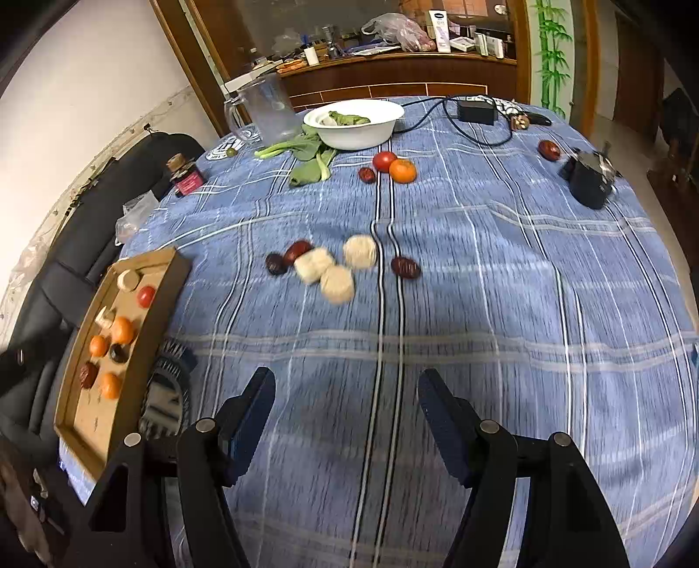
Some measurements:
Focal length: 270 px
pixel of the orange	[402, 171]
distance camera to the spot at pixel [385, 92]	70 cm
the spot at pixel [240, 102]–the spot at pixel [280, 222] distance	30 cm
